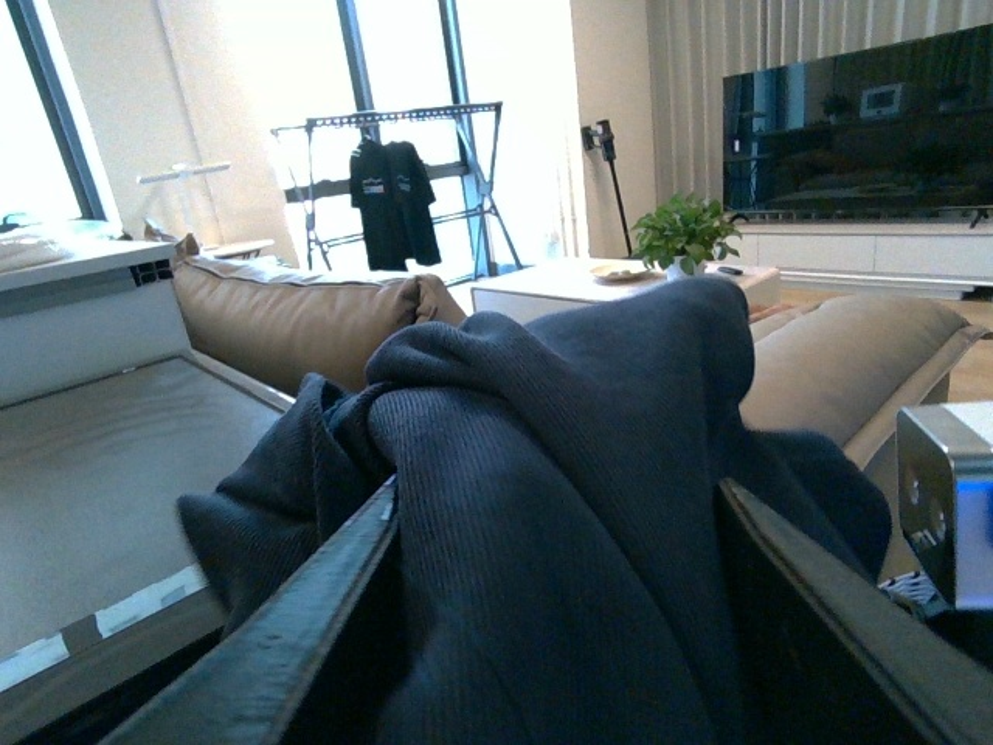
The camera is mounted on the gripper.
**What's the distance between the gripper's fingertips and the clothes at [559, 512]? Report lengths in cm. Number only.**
2.0

